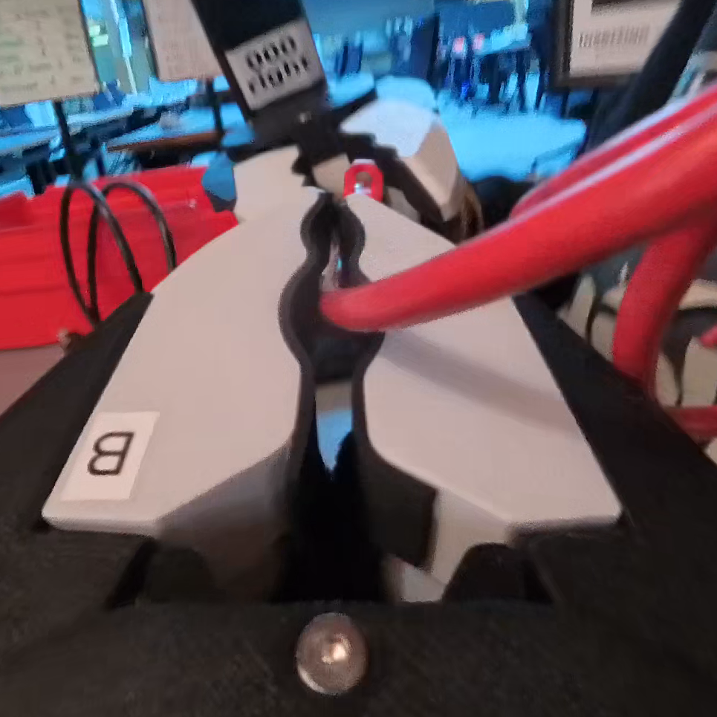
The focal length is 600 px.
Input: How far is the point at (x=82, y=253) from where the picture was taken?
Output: 43.5 cm
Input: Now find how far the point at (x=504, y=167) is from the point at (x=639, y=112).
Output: 384.4 cm
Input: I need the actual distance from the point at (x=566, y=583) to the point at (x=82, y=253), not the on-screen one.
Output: 44.7 cm
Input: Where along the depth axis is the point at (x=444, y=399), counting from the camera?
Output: 8.0 cm
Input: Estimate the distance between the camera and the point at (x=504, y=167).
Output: 388.9 cm
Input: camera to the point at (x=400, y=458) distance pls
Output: 7.3 cm
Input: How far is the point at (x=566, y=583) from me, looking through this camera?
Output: 6.4 cm
